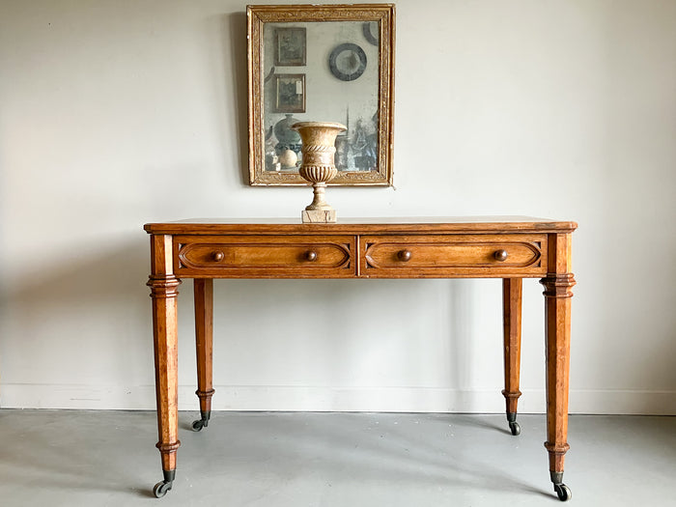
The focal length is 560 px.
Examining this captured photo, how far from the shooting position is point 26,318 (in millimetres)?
2900

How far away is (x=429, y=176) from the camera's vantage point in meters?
2.75

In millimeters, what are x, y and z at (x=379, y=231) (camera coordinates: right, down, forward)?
(144, -78, 1955)

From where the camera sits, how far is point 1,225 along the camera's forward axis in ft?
9.43

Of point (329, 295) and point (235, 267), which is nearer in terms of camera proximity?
point (235, 267)

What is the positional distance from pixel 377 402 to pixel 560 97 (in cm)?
175

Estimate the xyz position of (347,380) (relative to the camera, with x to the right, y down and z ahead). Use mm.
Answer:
(47, 644, 2832)

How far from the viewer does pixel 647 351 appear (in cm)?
276

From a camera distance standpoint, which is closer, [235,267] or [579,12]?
[235,267]

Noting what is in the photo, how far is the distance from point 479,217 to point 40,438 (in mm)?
2175

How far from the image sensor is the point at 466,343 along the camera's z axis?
111 inches

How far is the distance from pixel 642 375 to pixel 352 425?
4.82ft

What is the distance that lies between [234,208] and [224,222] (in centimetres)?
77

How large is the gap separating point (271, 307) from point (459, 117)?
133cm

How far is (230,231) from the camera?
196 centimetres

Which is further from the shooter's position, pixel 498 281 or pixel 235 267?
pixel 498 281

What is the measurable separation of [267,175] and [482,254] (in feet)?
4.03

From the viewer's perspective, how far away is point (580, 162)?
2.72m

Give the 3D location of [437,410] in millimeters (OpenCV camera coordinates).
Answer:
(503, 792, 2801)

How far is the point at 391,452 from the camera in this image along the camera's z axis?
2330 mm

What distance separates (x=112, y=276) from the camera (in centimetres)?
287
